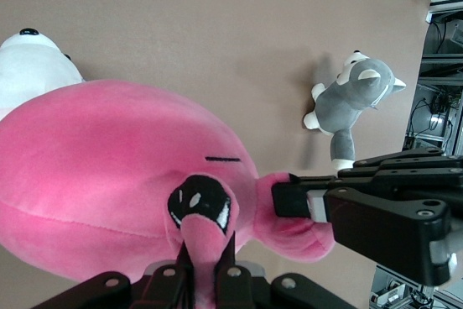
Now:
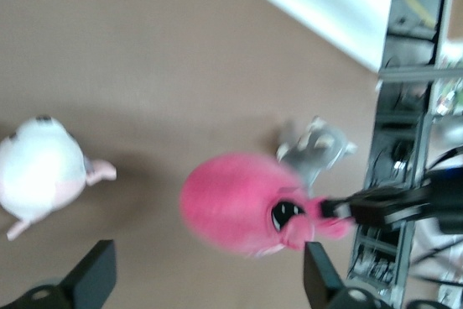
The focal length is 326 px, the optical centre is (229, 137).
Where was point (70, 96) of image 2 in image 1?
[70, 19]
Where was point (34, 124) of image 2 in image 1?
[18, 37]
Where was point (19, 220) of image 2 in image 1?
hidden
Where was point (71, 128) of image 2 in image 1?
[73, 56]
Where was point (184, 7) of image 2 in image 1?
out of view
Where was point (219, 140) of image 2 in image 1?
[246, 76]
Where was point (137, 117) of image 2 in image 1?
[151, 46]
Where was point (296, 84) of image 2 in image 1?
[334, 12]
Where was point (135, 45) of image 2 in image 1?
out of view
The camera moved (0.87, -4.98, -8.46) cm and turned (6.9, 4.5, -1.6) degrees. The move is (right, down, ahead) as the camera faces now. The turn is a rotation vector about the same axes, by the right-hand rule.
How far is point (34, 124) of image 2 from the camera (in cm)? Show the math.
Match in image 1: (18, 37)
Lens distortion: small
With the camera's turn undone = (18, 37) rotated by (-6.9, -4.5, 1.6) degrees = (-10, 68)
Shift in y = 68 − 124 = -56 px
Pixels from centre = 68 − 137 = -69 px
Depth = (focal length × move down − pixels from centre × move ahead) ÷ shift = (326 × (-4.98) − (-69) × (-8.46)) ÷ (-56) = (-1623.48 − 583.74) ÷ (-56) = -2207.22 ÷ (-56) = 39.4 cm
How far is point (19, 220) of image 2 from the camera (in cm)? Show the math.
Match in image 1: hidden, so can't triangulate
Estimated depth ≈ 49.5 cm
